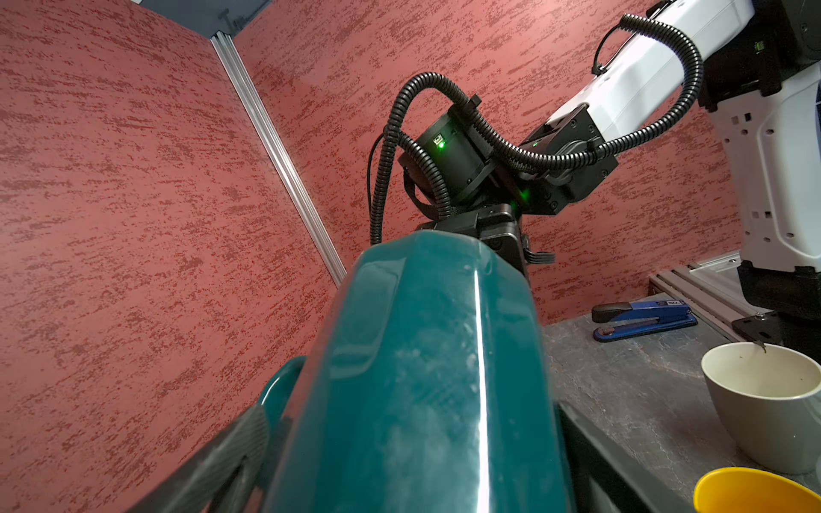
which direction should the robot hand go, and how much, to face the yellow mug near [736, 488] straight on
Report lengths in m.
Just 0.274 metres right and 0.183 metres down.
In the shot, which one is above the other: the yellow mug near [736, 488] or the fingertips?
In the shot, the fingertips are above the yellow mug near [736, 488].
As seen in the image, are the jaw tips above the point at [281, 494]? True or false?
True.
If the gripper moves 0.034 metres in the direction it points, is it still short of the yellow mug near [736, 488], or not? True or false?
True.
